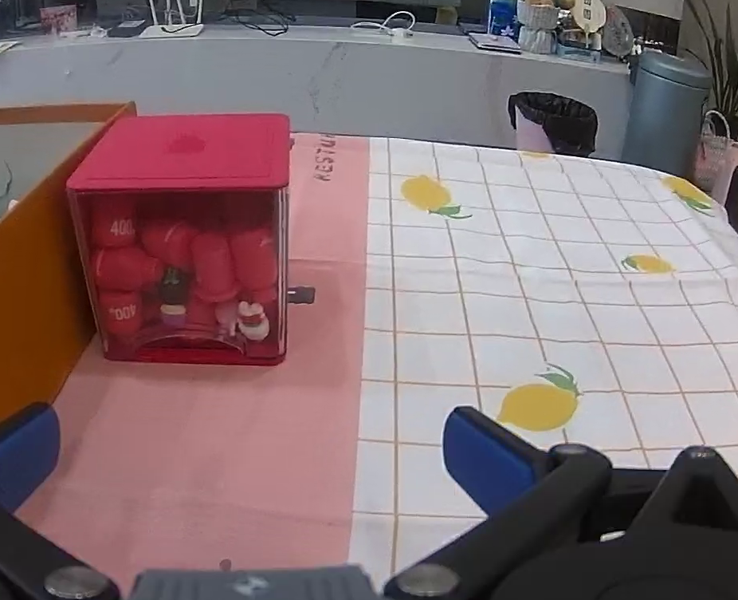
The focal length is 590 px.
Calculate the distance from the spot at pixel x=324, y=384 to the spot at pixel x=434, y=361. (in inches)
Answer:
About 3 inches.
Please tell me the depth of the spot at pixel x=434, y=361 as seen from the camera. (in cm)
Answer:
Somewhere near 36 centimetres.
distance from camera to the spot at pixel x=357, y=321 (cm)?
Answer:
The camera is 38 centimetres from the spot at pixel x=357, y=321.
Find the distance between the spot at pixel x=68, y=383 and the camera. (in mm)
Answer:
Somewhere near 310 millimetres.
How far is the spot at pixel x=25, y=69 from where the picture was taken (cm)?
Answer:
Estimated at 163 centimetres.
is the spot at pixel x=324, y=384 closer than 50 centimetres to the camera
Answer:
Yes
